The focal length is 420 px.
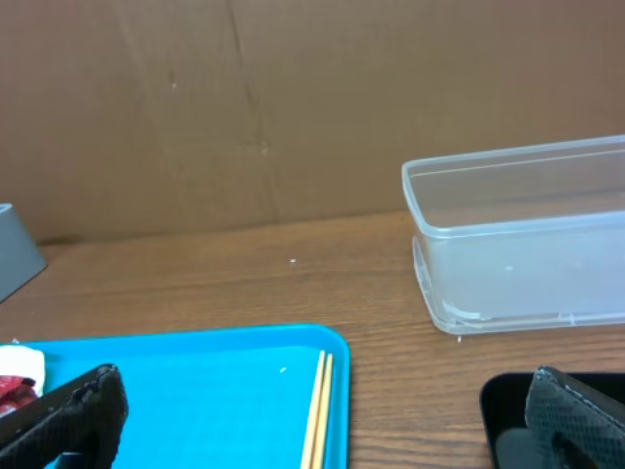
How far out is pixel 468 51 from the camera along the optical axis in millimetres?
514

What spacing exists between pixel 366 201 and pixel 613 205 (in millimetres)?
308

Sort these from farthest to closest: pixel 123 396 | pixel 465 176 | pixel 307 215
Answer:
pixel 307 215, pixel 465 176, pixel 123 396

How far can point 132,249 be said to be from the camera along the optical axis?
661 mm

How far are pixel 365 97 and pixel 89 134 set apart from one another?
0.405 metres

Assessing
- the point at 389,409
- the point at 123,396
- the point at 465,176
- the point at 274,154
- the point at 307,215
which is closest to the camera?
the point at 123,396

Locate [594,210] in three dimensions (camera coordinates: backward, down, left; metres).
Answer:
(-0.477, -0.028, -0.327)

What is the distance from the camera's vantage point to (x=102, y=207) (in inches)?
26.97

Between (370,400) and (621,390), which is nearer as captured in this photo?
(621,390)

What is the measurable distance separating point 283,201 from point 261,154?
78 mm

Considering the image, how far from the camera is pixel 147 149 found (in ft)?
2.054

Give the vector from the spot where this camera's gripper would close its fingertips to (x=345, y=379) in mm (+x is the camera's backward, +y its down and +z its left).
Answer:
(-228, 77, -23)

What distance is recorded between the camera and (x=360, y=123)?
0.572 m

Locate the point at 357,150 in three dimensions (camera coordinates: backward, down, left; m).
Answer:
(-0.590, -0.118, -0.063)

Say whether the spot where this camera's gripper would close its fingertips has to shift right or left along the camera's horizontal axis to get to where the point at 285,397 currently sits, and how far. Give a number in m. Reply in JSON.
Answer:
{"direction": "left", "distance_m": 0.023}

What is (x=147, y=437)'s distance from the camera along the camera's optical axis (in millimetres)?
322

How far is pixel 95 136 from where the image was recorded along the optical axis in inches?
24.64

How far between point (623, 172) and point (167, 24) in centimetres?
57.2

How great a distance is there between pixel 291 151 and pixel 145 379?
0.353m

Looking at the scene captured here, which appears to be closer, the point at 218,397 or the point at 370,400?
the point at 370,400

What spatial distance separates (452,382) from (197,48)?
0.494 m

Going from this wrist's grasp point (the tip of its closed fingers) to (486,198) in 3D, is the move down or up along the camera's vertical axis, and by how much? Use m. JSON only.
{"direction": "up", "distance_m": 0.076}

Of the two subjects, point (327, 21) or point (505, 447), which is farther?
point (327, 21)

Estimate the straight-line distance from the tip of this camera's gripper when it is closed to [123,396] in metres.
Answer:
0.046

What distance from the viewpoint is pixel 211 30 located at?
53.7 cm

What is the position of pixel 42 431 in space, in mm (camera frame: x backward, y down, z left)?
(-70, 32, 44)

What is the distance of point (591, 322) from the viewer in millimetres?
346
